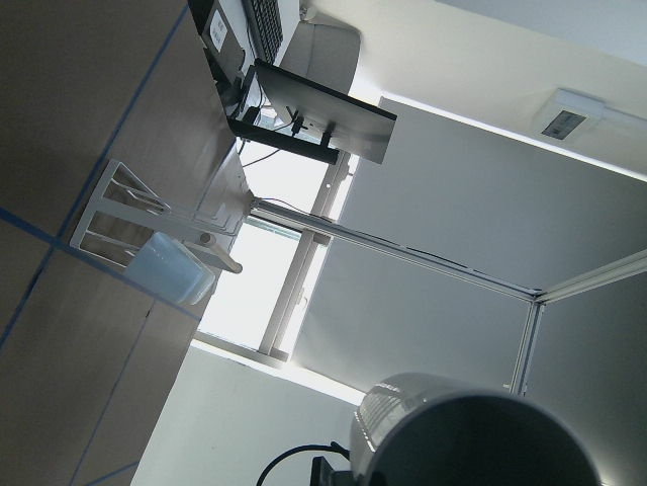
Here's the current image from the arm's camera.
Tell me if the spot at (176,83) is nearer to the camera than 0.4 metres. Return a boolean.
false
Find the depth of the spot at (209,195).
1.07 metres
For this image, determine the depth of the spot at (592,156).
2.72 metres
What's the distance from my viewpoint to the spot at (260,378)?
2.43 metres
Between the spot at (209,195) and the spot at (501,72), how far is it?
1.88 metres
